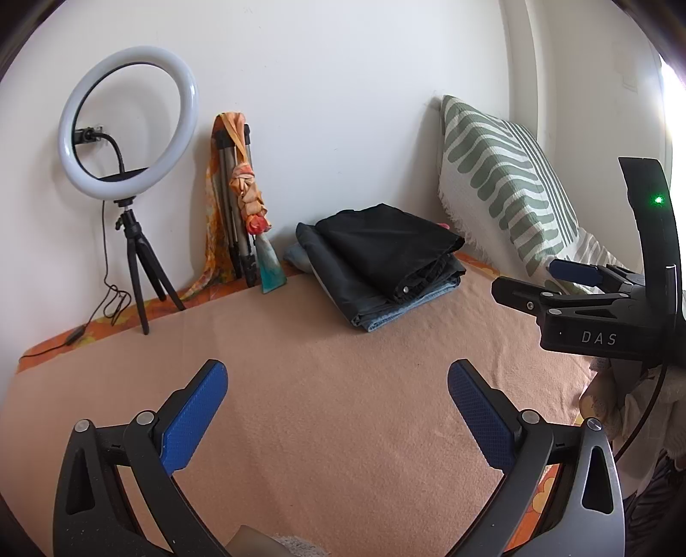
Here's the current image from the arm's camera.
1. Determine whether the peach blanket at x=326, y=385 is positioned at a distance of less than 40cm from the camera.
Yes
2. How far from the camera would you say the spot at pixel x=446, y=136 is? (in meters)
Approximately 0.546m.
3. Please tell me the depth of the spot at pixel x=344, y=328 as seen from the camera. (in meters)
I'd say 0.362m.
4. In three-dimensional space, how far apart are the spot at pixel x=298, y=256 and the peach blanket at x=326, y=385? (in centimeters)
Around 26.3cm.
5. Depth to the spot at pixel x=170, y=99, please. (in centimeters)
It's about 28.5cm away.
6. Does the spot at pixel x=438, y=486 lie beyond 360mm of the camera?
No
